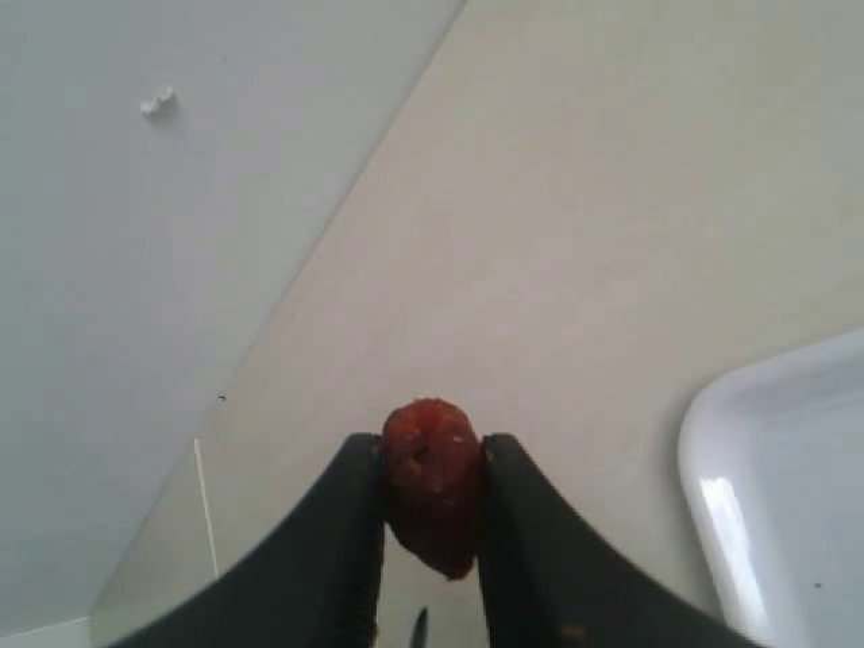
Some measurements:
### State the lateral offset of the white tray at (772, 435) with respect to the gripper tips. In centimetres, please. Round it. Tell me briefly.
Roughly 10 cm right for the white tray at (772, 435).

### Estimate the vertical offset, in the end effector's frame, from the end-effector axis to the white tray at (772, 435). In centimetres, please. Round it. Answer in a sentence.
In the gripper frame, the vertical correction needed to align with the white tray at (772, 435) is 3 cm down.

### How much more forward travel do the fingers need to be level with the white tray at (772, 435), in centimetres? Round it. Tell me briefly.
7 cm along the approach axis.

